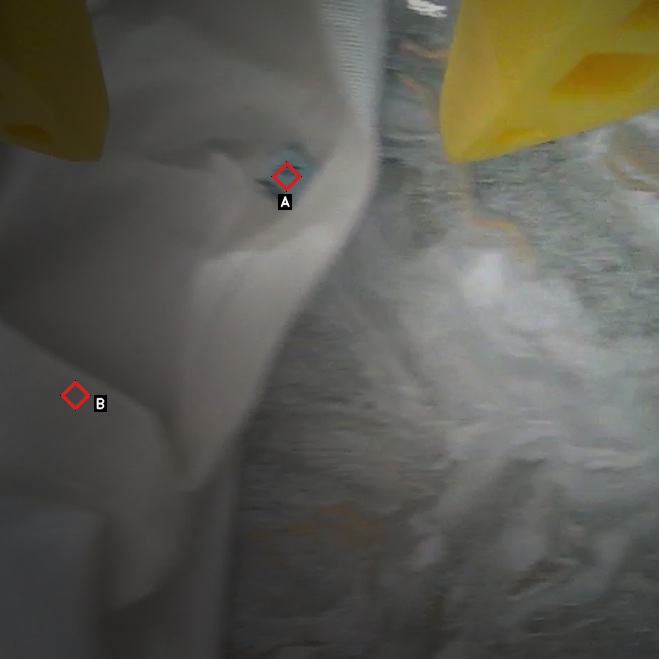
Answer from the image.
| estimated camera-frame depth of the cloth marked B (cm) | 14 |
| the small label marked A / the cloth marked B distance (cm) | 8 |
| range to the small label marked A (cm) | 16 |
